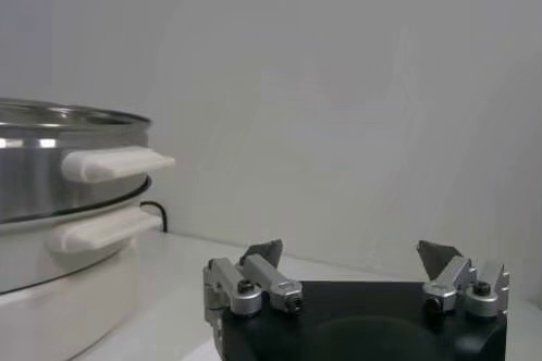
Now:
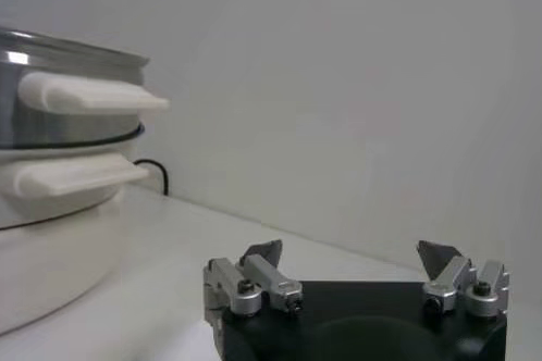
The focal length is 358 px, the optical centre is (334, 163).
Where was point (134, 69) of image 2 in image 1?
[141, 132]
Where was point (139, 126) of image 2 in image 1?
[147, 179]
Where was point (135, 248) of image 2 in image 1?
[147, 285]
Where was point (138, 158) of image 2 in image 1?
[140, 202]
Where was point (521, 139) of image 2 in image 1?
[478, 155]
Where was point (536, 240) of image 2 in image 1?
[500, 241]
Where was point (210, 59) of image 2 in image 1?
[198, 105]
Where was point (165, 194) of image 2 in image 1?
[165, 231]
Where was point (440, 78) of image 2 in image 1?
[403, 108]
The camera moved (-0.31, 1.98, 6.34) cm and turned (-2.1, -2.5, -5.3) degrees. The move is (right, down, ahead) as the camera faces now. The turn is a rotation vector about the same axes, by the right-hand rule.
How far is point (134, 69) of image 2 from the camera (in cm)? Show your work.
Match in image 1: (141, 132)
Lens distortion: small
Without the rotation = (141, 132) rotated by (2.1, 2.5, 5.3) degrees = (164, 103)
Disparity in y = 103 - 69 = 34 px
Pixels from centre = 103 - 163 = -60 px
Depth = (focal length * move down - pixels from centre * move ahead) / disparity = (358 * 1.98 - (-60) * 6.34) / 34 = (708.84 - (-380.4)) / 34 = 1089.24 / 34 = 32.0 cm
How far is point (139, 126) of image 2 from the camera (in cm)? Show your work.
Match in image 1: (147, 179)
Lens distortion: small
Without the rotation = (147, 179) rotated by (2.1, 2.5, 5.3) degrees = (166, 149)
Disparity in x = 166 - 139 = 27 px
Pixels from centre = 166 - 334 = -168 px
Depth = (focal length * move right - pixels from centre * move ahead) / disparity = (358 * (-0.31) - (-168) * 6.34) / 27 = (-110.98 - (-1065.12)) / 27 = 954.14 / 27 = 35.3 cm
